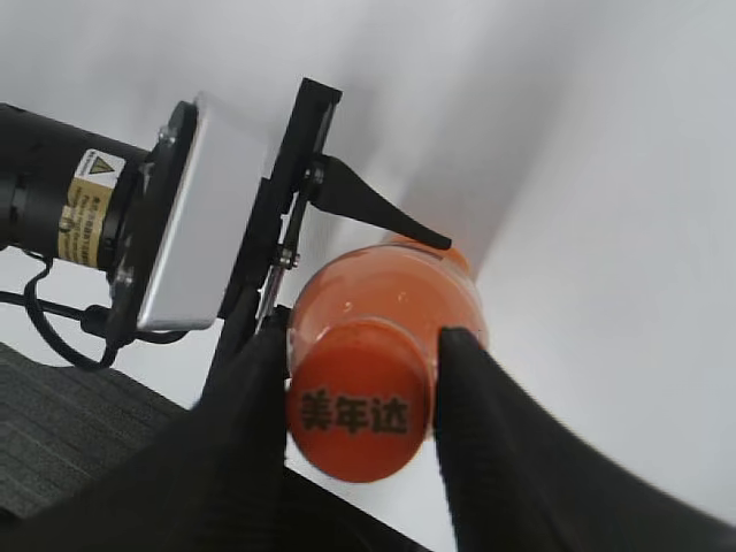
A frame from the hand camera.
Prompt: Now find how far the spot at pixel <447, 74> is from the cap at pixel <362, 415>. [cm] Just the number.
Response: 26.6

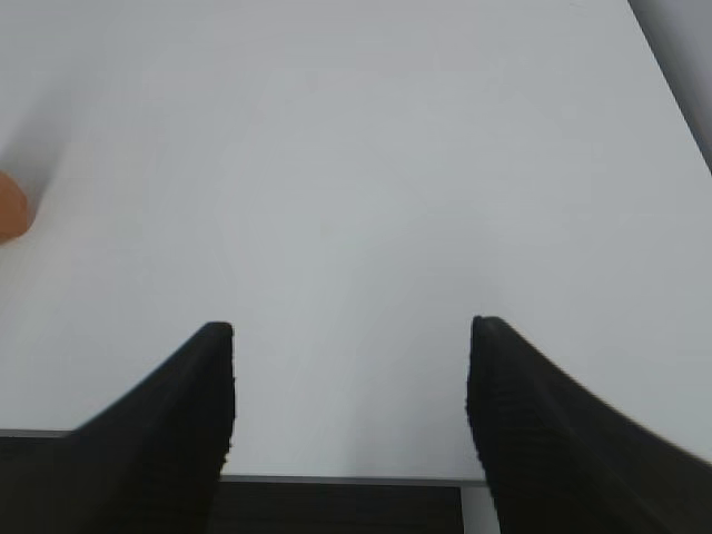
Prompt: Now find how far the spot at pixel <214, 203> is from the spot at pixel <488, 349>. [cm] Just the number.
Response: 38.2

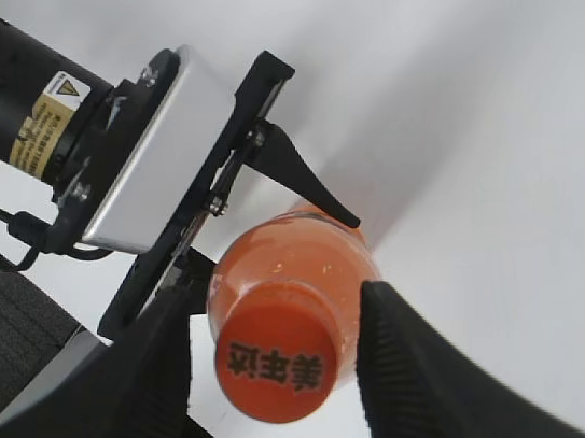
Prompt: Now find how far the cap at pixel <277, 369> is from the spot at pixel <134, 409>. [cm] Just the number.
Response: 4.5

